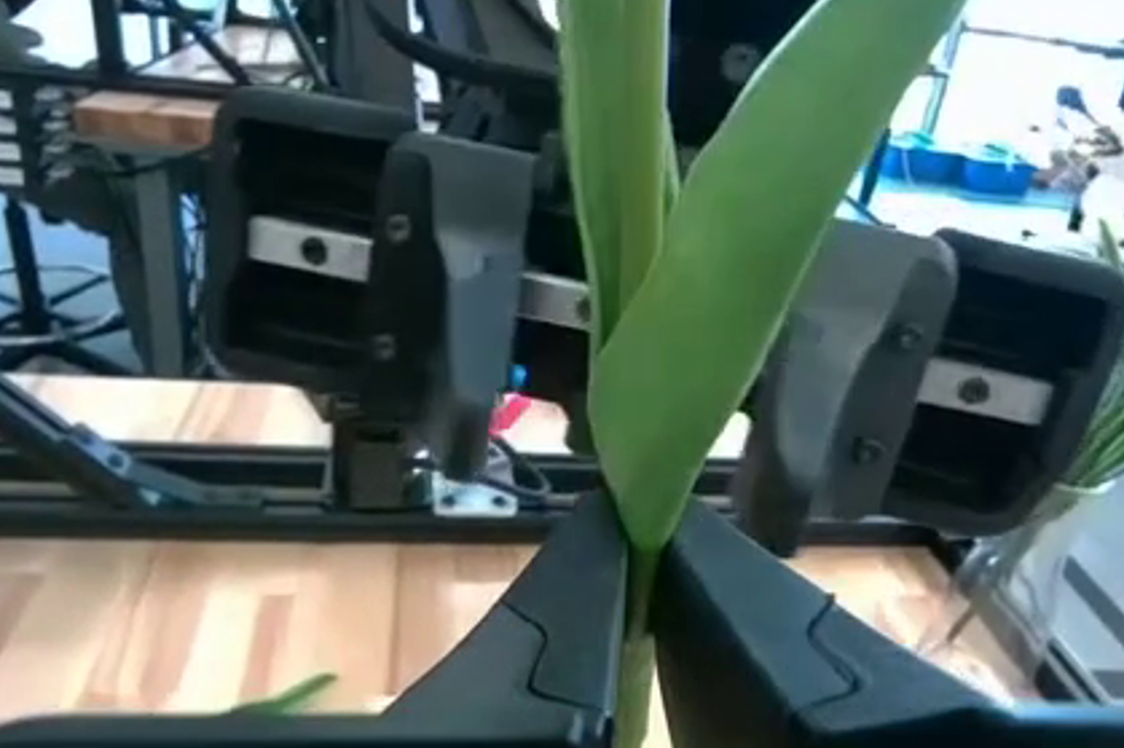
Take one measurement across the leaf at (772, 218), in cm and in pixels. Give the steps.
Physical size ~ 1.5 cm
Edge pixels: (691, 173), (818, 243)
Size in the image = sqrt((818 - 691)**2 + (243 - 173)**2) = 145 px
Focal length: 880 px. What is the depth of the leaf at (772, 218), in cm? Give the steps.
Distance = focal length * physical size / size in the image = 880 * 1.5 / 145 = 9.1 cm
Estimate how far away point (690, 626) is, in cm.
8.2
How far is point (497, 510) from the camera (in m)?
0.531
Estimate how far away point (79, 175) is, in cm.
155.4
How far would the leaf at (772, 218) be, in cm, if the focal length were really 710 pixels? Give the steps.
Distance = focal length * physical size / size in the image = 710 * 1.5 / 145 = 7.3 cm
